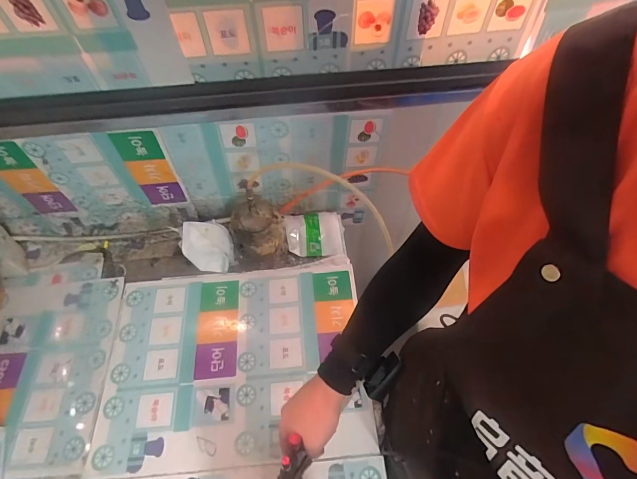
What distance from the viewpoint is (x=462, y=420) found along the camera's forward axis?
410 mm

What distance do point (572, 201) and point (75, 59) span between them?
701 millimetres

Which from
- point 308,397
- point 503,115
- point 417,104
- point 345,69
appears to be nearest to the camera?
point 503,115

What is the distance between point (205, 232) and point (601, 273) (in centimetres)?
78.2

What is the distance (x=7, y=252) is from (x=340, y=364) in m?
0.822

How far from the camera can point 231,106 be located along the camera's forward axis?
67.3 centimetres

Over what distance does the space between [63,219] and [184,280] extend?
34.0 centimetres

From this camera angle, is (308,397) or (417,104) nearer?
(308,397)

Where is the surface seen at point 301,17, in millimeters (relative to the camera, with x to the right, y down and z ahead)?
(-27, -339, 551)

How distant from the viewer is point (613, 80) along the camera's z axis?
0.212m

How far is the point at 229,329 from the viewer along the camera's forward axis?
31.11 inches

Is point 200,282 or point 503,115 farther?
point 200,282

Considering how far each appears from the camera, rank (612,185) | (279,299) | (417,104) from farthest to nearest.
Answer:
1. (279,299)
2. (417,104)
3. (612,185)

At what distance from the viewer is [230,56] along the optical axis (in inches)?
23.54

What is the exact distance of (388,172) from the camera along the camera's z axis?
2.797ft

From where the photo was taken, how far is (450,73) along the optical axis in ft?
2.234

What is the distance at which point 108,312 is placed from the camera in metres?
0.807

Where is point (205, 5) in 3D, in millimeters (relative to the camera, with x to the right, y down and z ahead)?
(-165, -341, 525)

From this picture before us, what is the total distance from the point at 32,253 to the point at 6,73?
0.498 metres

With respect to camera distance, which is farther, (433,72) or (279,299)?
(279,299)

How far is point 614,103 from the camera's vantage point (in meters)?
0.212

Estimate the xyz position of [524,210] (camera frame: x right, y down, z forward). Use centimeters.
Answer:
(15.8, -2.2, 27.7)

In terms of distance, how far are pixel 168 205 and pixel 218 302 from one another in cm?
27.2
